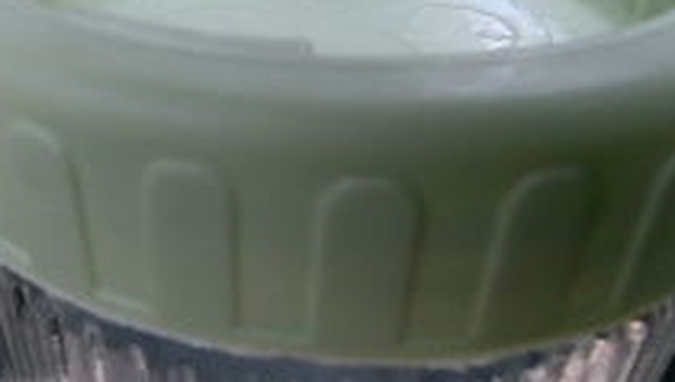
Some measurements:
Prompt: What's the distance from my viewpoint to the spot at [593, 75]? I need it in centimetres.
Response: around 4.4 cm

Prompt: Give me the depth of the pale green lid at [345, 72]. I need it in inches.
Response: around 1.6 in

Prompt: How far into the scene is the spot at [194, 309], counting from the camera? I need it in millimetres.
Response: around 47 mm

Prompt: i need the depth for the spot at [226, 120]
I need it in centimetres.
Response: around 4.0 cm

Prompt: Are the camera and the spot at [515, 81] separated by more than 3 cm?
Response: yep

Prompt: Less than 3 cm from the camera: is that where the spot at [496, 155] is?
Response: nope

